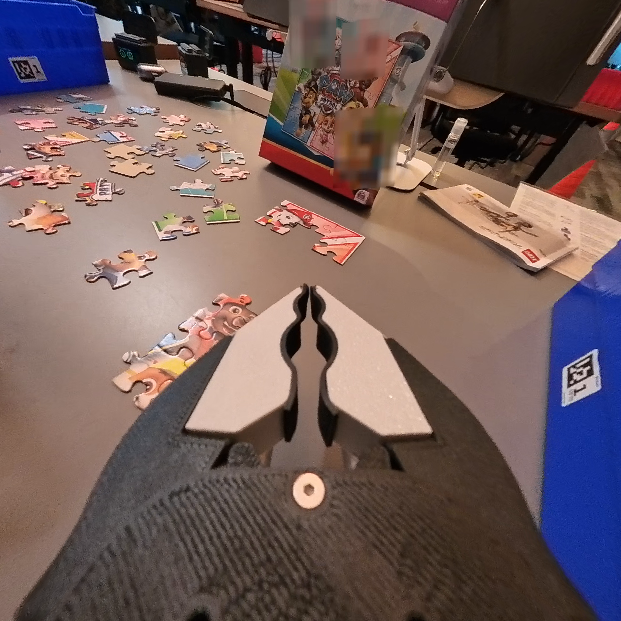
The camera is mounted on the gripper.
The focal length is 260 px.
Pixel (154, 185) lies at roughly 316 millimetres from the camera.
Measured from the camera, pixel (114, 317) is 195 millimetres away.
Going straight from pixel (49, 155) to pixel (114, 317) covers 291 millimetres.
As the crow flies, pixel (607, 546) to pixel (154, 185) is 455 millimetres.
Pixel (268, 380) lies at a distance from pixel (23, 223) of about 317 millimetres.
